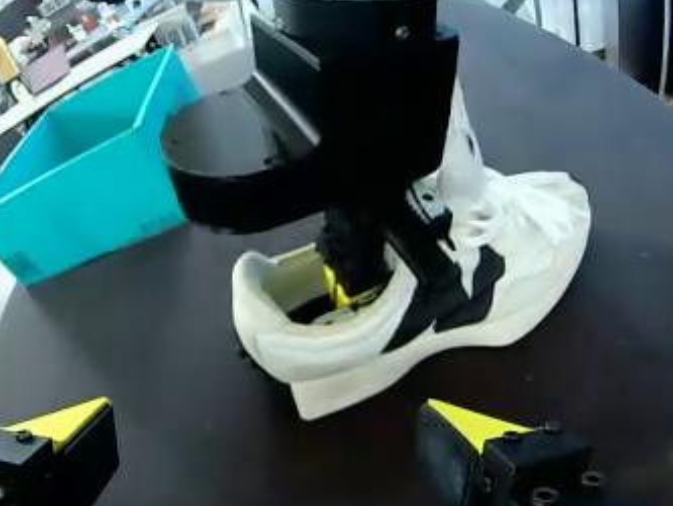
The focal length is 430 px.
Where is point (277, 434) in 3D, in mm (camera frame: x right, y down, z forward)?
(-39, 132, 289)

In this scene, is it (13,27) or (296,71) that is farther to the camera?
(13,27)

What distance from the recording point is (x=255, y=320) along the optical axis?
0.24 m

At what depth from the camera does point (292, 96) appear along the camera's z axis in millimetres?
147

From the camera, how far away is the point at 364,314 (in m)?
0.25

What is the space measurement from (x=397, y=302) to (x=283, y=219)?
4.44 inches

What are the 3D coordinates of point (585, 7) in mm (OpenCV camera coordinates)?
(1221, -1115, 1515)

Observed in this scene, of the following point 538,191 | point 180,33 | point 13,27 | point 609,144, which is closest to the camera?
point 538,191

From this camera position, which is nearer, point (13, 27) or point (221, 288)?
point (221, 288)

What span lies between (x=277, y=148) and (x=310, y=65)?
0.107 ft

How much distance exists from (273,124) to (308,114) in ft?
0.06

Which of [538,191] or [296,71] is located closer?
[296,71]

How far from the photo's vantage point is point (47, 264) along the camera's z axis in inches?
19.17

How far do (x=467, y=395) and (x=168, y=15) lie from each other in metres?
2.65

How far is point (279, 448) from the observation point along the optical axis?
282 millimetres

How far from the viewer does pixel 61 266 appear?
0.50 m

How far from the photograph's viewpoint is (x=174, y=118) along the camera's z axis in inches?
6.39

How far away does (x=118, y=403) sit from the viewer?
1.103 ft

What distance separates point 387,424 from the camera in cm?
27.7

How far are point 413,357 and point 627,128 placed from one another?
390mm

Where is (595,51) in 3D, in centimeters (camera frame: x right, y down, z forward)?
(135.1, -98.0, 170.0)

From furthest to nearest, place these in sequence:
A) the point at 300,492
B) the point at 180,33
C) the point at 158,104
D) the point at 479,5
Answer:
1. the point at 180,33
2. the point at 479,5
3. the point at 158,104
4. the point at 300,492

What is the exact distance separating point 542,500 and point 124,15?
3.75 m
